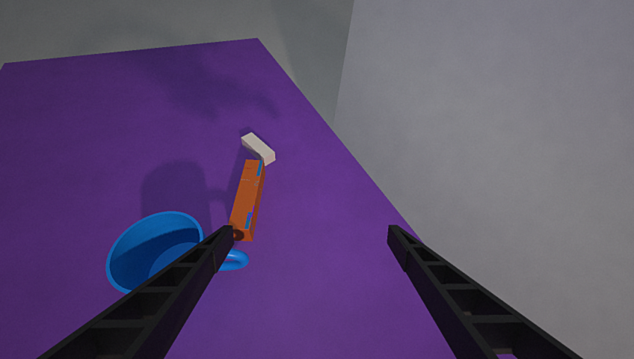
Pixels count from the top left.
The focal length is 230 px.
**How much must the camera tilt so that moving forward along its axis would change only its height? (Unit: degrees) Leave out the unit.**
39

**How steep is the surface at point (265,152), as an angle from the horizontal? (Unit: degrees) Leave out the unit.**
1

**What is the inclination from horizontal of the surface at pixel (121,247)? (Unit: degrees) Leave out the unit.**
89

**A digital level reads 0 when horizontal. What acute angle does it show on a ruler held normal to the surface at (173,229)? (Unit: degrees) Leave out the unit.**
4

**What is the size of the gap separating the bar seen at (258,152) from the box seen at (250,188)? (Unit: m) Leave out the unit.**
0.017

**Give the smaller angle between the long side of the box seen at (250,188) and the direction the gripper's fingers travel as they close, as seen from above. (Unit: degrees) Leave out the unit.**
89

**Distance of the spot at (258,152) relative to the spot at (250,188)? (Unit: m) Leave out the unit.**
0.082

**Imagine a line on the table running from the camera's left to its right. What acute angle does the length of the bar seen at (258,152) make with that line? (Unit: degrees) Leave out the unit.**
45

